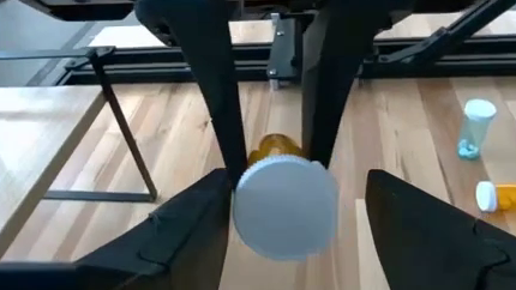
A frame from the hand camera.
> How far left or right should I steer the arm to line up with the yellow bottle seen at (x=511, y=195) (centimetres)?
Roughly 20.3 centimetres to the right for the yellow bottle seen at (x=511, y=195).
> With 40 centimetres more along my pointing direction, would I still be short of the yellow bottle seen at (x=511, y=195)?
Nope
